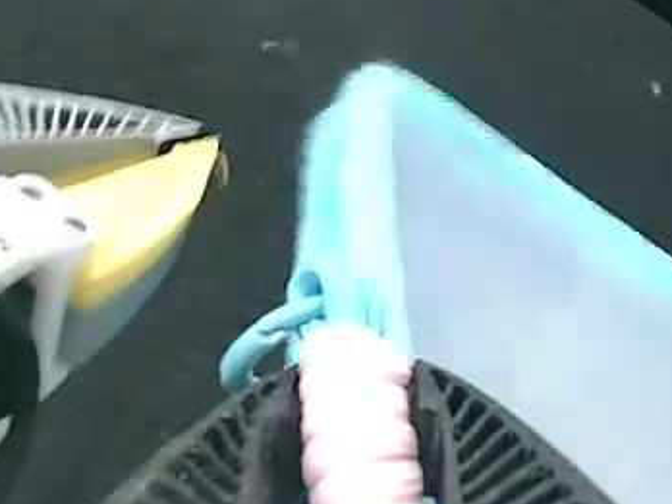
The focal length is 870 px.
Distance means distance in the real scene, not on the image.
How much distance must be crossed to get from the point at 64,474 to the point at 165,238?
121mm

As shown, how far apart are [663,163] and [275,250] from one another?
17.9cm

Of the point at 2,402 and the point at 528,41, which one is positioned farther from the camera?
the point at 528,41

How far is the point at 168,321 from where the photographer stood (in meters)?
0.30

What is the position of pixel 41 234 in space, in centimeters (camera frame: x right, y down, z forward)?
(-4.9, -0.3, 15.3)

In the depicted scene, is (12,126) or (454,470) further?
(12,126)

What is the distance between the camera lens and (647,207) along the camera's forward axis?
361mm

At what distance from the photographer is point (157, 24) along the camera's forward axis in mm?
392

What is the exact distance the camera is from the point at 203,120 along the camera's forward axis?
0.36 metres

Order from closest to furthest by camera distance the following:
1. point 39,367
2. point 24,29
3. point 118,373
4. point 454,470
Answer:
point 454,470 → point 39,367 → point 118,373 → point 24,29

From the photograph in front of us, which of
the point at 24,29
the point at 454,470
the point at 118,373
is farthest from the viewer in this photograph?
the point at 24,29

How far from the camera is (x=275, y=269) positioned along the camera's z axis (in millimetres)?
323

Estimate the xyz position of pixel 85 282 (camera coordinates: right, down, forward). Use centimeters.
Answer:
(-4.5, 0.6, 16.3)

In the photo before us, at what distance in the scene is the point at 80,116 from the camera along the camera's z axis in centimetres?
20.8

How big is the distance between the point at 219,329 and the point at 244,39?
0.15 meters

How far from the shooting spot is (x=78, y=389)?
287 millimetres

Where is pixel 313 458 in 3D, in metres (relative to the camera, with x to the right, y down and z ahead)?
(-0.003, 0.027, 0.114)

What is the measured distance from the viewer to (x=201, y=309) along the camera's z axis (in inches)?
12.17

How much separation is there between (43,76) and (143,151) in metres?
0.17

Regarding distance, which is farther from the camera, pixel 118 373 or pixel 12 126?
pixel 118 373

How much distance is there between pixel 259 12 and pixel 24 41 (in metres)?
0.10

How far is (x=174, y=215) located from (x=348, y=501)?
0.308 feet

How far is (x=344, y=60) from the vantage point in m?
0.39
